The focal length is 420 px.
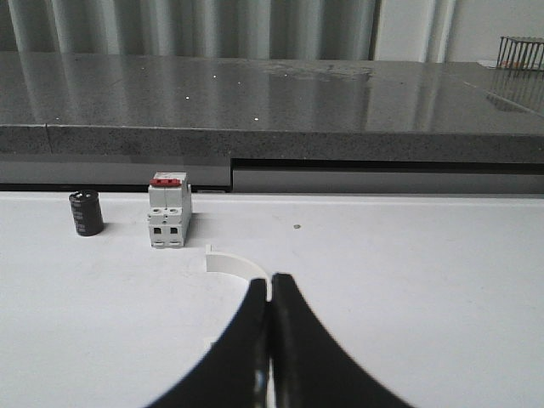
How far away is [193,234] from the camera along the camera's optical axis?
49.3 centimetres

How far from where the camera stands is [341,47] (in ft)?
3.424

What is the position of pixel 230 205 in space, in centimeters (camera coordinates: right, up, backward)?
(-5.2, -1.5, -56.1)

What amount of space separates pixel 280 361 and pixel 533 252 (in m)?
0.492

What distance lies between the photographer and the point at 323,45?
1016mm

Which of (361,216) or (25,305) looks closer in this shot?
(25,305)

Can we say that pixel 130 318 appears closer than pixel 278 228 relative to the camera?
Yes

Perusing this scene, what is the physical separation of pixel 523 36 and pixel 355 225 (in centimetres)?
86.7

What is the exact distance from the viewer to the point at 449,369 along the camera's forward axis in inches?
12.87

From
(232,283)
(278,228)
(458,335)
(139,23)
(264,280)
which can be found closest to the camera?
(264,280)

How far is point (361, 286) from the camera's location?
0.415m

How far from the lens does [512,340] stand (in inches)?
13.99

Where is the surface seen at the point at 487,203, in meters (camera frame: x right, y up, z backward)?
(0.302, -0.013, -0.585)

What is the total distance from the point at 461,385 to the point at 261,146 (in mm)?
343

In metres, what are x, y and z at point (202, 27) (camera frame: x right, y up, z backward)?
(-0.157, 0.394, -0.996)

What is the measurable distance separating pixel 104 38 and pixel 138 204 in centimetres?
63.6

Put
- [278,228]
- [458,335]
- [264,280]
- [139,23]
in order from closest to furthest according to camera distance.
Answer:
[264,280], [458,335], [278,228], [139,23]

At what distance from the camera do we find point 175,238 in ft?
1.511

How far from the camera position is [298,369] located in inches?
2.80

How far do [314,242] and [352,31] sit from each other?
716 mm

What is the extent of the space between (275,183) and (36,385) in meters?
0.374

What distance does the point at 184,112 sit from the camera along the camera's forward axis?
592mm

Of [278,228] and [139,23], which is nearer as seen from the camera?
[278,228]
